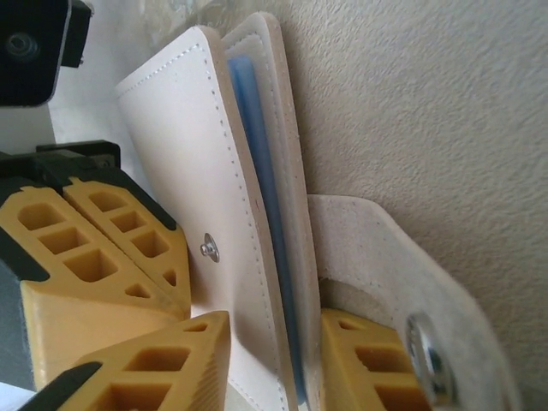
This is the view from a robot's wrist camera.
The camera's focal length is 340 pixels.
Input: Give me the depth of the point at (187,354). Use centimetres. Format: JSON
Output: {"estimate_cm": 7.1}
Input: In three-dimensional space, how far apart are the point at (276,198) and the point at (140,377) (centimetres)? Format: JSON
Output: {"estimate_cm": 4.4}
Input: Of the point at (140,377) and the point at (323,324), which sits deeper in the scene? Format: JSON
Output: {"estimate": "point at (323,324)"}
